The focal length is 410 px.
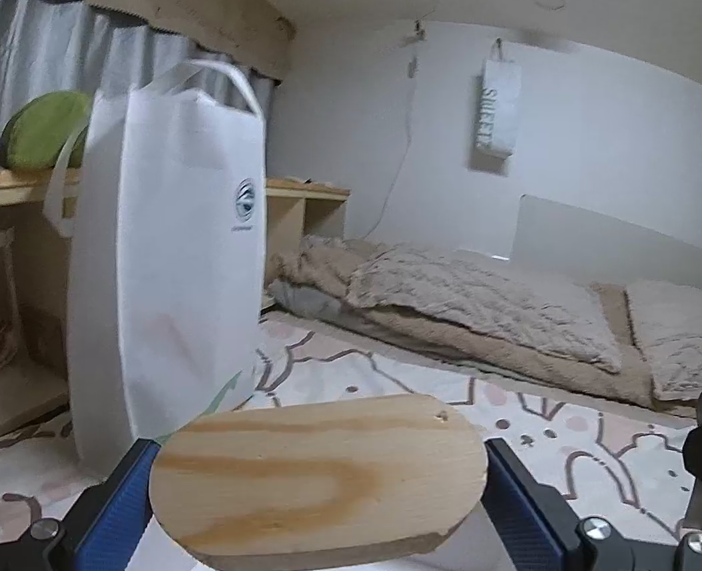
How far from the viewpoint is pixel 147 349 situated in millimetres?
324

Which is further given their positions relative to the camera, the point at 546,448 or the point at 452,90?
the point at 452,90

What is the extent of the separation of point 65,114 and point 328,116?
108.3 cm

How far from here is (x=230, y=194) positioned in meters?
0.376

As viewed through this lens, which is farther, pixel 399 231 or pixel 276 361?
pixel 399 231

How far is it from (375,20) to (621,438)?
4.546ft

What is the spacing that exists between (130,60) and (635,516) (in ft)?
4.121

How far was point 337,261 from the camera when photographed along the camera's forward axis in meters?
1.016

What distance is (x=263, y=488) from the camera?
9.0 centimetres

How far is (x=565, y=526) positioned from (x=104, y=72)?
3.265 feet

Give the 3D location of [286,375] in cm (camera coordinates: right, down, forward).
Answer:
(-10.4, 14.6, 65.2)

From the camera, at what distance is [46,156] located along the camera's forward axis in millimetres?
331

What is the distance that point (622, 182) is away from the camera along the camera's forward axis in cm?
106.3

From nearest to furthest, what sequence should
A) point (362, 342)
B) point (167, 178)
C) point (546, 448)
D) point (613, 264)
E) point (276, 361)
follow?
point (167, 178) → point (546, 448) → point (276, 361) → point (362, 342) → point (613, 264)

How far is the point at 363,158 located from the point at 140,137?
1.099 metres

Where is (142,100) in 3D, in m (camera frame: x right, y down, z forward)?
(-0.164, -0.155, 0.278)

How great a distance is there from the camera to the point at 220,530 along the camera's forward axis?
80mm

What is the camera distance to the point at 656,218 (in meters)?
1.041

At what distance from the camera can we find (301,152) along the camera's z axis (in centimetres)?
138.4

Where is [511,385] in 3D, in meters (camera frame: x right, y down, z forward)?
(0.315, 0.185, 0.734)

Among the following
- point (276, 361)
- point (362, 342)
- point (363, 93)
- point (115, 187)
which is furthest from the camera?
point (363, 93)

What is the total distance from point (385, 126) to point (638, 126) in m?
0.851
